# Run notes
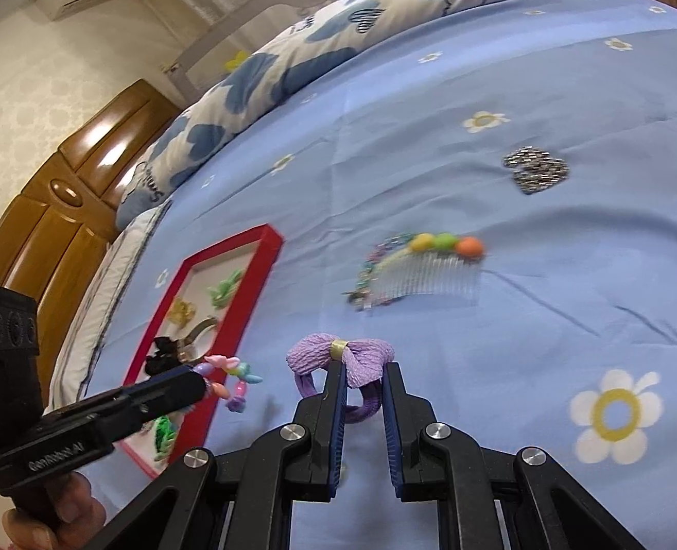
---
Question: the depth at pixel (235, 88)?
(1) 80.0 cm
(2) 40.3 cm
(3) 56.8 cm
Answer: 1

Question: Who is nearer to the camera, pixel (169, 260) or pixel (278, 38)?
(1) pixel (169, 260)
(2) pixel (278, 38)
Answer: 1

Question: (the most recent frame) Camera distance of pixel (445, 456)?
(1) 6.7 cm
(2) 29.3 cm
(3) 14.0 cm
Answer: 1

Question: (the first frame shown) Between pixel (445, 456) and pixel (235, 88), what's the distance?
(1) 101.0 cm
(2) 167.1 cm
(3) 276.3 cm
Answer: 1

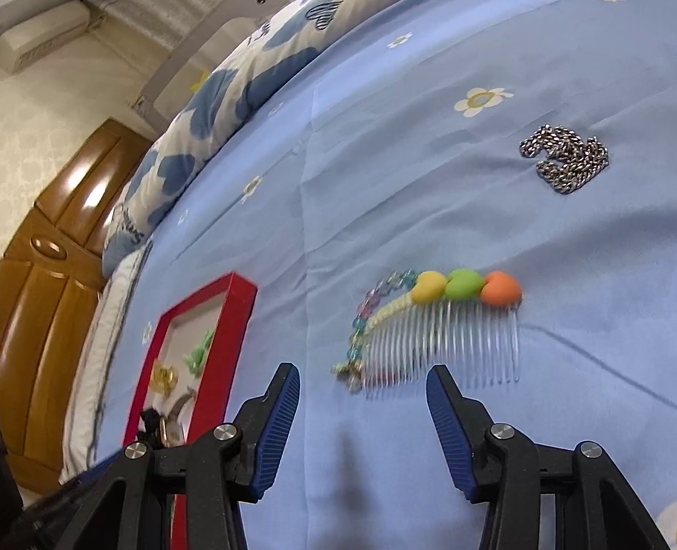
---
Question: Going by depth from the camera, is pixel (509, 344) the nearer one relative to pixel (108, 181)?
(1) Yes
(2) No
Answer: 1

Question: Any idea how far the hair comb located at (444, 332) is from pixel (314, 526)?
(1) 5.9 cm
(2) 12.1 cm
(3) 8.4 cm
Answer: 2

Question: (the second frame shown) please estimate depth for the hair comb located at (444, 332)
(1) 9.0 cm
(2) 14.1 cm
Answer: 2

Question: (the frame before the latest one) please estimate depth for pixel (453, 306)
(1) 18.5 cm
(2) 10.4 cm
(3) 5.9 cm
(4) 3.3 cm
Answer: 1

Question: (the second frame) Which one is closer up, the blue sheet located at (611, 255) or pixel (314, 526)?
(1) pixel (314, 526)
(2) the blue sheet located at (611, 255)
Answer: 2

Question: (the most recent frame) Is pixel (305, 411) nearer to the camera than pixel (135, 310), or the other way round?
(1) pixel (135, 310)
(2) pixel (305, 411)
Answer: 2

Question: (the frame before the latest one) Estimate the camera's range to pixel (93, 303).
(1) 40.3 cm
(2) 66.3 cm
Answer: 2

